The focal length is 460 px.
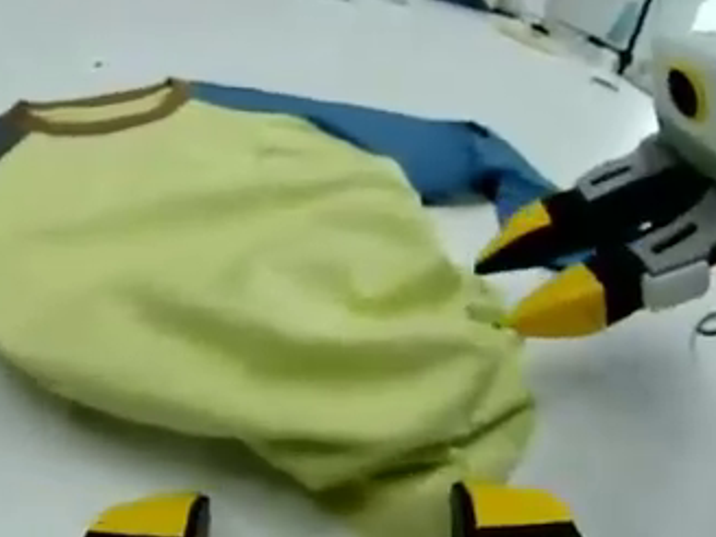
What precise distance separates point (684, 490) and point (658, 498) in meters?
0.026

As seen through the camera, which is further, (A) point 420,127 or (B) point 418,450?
(A) point 420,127

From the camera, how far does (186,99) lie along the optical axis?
306 millimetres

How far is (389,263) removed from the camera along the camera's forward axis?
177 millimetres

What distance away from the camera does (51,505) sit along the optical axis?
0.343ft

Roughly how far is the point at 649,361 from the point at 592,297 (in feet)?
0.374

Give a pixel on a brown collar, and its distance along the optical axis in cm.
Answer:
(103, 112), 26.9 cm

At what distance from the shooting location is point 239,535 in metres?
0.119

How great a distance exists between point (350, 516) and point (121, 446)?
77mm

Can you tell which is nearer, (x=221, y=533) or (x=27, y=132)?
(x=221, y=533)

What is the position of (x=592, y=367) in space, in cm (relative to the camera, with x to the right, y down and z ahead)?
(12.6, 5.2, 22.2)

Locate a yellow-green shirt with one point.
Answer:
(208,280)

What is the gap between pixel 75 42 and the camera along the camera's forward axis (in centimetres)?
37.3

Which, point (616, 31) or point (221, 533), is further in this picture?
point (616, 31)

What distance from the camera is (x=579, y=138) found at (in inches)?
21.60

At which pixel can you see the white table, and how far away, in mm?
[33,476], 108 mm

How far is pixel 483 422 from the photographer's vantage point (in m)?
0.152

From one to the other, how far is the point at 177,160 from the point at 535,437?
9.29 inches

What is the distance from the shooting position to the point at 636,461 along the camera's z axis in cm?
18.2

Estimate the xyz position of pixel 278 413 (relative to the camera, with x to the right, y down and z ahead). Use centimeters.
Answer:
(-2.2, 4.1, 12.4)
